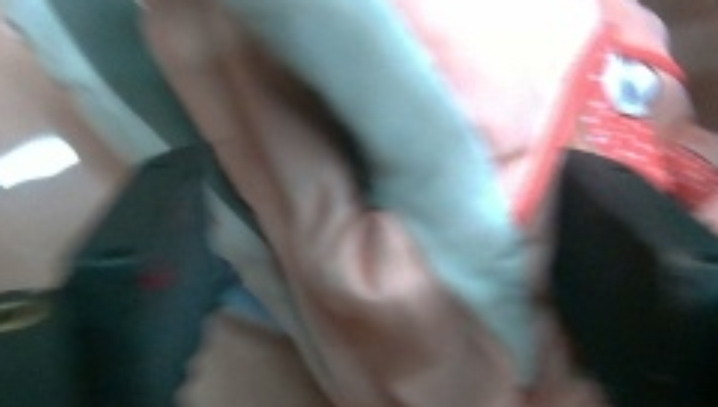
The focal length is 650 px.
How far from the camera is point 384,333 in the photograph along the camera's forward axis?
9.1 cm

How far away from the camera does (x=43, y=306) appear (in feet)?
0.22

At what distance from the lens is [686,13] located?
6.45 inches

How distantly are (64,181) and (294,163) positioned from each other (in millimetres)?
99

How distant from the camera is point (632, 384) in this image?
0.257ft

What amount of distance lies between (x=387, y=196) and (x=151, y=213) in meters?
0.03

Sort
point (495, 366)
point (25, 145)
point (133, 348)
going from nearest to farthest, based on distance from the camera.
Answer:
point (133, 348) < point (495, 366) < point (25, 145)

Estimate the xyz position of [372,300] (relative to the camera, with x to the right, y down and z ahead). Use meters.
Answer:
(0.002, 0.013, 0.089)

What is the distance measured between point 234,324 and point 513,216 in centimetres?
9.8

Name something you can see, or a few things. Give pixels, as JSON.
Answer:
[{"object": "glove", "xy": [405, 43]}]

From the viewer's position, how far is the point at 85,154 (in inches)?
6.64

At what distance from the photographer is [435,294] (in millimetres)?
90

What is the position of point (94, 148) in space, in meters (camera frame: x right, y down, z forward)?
(-0.071, -0.015, 0.170)

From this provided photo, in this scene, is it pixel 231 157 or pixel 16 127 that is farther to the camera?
pixel 16 127

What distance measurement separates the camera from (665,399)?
0.242ft

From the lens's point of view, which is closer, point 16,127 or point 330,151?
point 330,151

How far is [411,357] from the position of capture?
0.305 feet
